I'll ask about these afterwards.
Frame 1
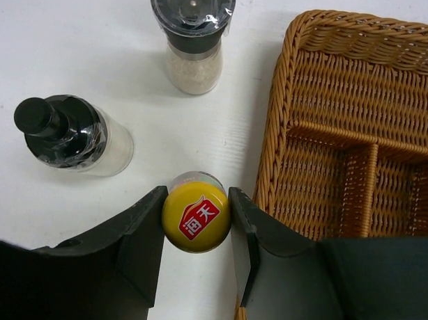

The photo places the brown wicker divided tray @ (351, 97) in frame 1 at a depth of 33.1 centimetres.
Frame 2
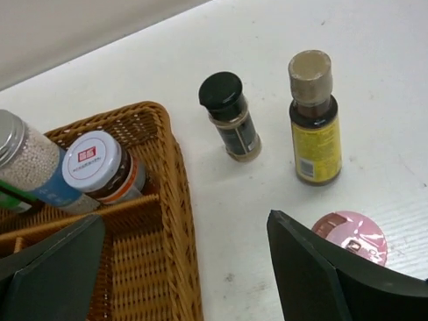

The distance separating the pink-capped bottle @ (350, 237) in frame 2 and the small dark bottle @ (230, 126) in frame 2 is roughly 15.7 centimetres.
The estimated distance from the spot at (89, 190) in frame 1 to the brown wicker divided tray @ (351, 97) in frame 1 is 32.8 centimetres.
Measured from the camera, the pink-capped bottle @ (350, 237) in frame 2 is 21.7 centimetres away.
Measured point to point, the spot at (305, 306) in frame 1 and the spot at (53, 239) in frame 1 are 32.7 centimetres apart.
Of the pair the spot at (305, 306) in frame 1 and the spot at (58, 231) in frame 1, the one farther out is the spot at (58, 231) in frame 1.
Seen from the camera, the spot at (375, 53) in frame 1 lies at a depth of 31.8 centimetres.
